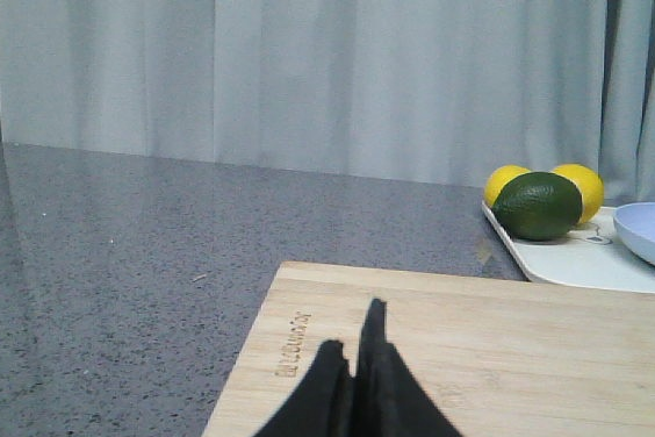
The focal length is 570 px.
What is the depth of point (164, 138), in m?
0.764
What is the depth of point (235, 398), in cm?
25.1
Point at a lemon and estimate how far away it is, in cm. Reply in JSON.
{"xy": [585, 179], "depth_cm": 59.3}
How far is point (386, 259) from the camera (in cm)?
48.2
